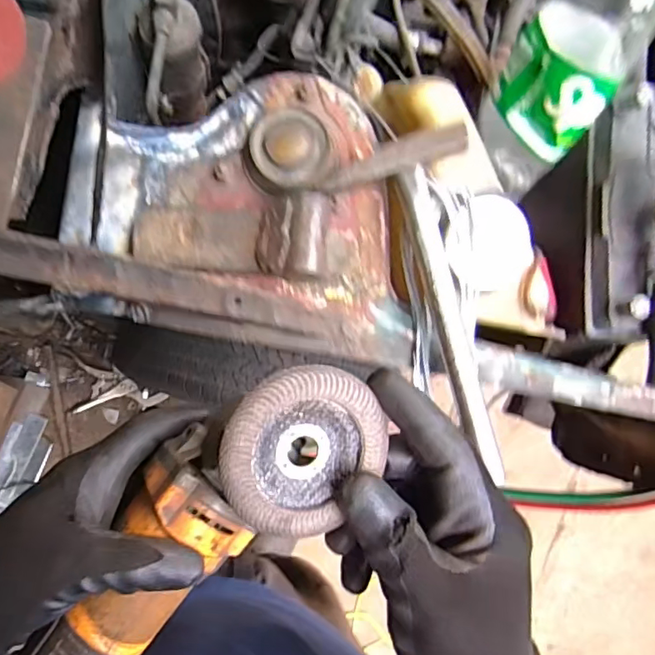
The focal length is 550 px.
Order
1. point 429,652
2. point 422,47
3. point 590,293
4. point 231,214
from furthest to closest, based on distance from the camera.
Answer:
point 422,47 > point 590,293 > point 231,214 > point 429,652

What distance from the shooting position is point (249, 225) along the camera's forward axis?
17.79 inches

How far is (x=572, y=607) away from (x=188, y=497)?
1.621 m

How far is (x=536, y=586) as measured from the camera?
1.512m

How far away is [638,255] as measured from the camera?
1.899 feet

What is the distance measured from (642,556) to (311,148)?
1617 mm

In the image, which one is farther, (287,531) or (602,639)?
(602,639)

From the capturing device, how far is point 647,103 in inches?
22.67

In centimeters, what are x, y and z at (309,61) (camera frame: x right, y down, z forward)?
(-2.2, -22.7, 52.2)

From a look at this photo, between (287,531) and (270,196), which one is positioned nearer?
(287,531)

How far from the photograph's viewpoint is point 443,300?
45.7 centimetres

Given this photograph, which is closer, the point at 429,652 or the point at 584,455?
the point at 429,652

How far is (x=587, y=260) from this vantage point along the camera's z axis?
584 millimetres

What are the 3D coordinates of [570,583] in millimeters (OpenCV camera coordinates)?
(661, 719, 1534)

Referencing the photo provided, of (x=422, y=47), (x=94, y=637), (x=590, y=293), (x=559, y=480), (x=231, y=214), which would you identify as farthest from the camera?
(x=559, y=480)

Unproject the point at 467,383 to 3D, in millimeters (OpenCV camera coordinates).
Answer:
(107, 48, 451)

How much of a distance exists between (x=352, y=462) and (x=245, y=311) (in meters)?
0.203

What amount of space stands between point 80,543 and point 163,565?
43 millimetres

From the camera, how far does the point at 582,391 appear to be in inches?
20.55

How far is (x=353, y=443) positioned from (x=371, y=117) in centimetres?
34.4

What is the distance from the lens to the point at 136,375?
0.854 m

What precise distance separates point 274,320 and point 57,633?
0.901ft

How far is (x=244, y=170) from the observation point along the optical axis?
478 mm
